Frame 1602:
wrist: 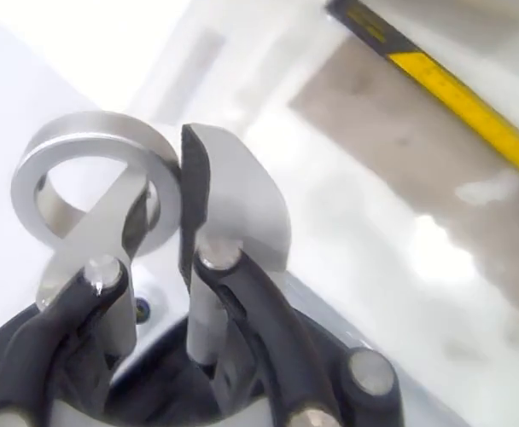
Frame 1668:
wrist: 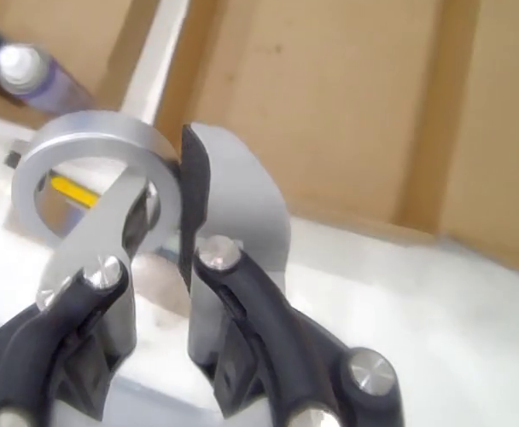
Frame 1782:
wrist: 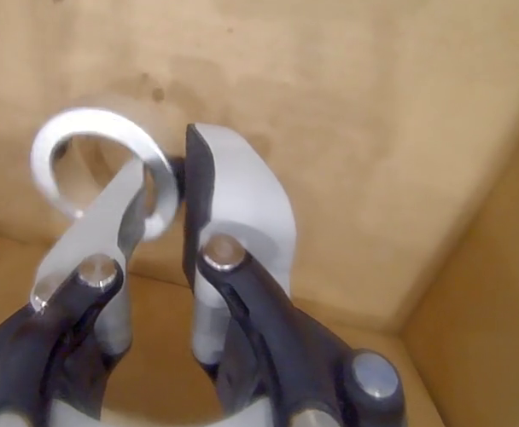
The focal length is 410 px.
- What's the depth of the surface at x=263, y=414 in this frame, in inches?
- The surface at x=263, y=414 sits about 2.7 inches away.
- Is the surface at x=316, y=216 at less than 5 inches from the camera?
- No.
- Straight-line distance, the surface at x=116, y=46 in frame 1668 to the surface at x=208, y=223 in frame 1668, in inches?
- It's about 10.9 inches.
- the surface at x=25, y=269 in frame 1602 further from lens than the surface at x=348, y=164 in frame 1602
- Yes.
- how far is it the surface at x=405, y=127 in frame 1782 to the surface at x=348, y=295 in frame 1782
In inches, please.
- roughly 3.0 inches
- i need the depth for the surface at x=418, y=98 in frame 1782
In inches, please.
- 5.9 inches, roughly.
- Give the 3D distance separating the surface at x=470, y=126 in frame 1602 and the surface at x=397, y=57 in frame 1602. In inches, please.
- About 2.2 inches apart.
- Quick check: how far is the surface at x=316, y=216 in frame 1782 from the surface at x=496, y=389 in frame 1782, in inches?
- approx 3.1 inches
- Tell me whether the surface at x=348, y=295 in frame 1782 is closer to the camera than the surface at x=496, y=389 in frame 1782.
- No.
